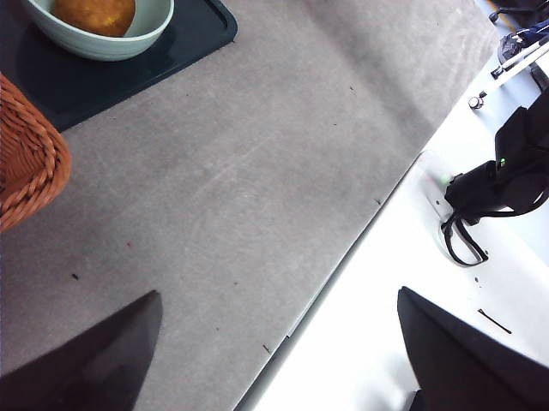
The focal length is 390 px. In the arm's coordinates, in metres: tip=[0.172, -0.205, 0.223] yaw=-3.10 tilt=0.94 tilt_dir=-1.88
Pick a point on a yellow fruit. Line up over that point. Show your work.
Yellow fruit: pixel (105, 17)
Where the gripper would land: (167, 368)
Gap right in the picture ≈ -0.095 m
Gap up in the picture ≈ 0.254 m
Picture right, in the arm's axes = (cos(yaw), sin(yaw)) = (cos(-3.10), sin(-3.10)) = (-0.999, -0.042)
Picture up, in the arm's axes = (-sin(yaw), cos(yaw)) = (0.042, -0.999)
Move = gap right × picture right + gap up × picture up = -0.095 × (-0.999, -0.042) + 0.254 × (0.042, -0.999) = (0.106, -0.250) m
Target = tip + move = (0.172, -0.205) + (0.106, -0.250) = (0.278, -0.455) m
Distance to move = √(0.106² + (-0.250)²) = 0.272 m
Lined up before the move (within 0.02 m)? 0.272 ≥ 0.02, so no
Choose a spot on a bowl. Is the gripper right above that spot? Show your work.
Bowl: pixel (153, 13)
Where the gripper would land: (167, 368)
Gap right in the picture ≈ -0.061 m
Gap up in the picture ≈ 0.290 m
Picture right, in the arm's axes = (cos(yaw), sin(yaw)) = (cos(-3.10), sin(-3.10)) = (-0.999, -0.042)
Picture up, in the arm's axes = (-sin(yaw), cos(yaw)) = (0.042, -0.999)
Move = gap right × picture right + gap up × picture up = -0.061 × (-0.999, -0.042) + 0.290 × (0.042, -0.999) = (0.073, -0.287) m
Target = tip + move = (0.172, -0.205) + (0.073, -0.287) = (0.245, -0.492) m
Distance to move = √(0.073² + (-0.287)²) = 0.296 m
Lined up (within 0.02 m)? 0.296 ≥ 0.02, so no
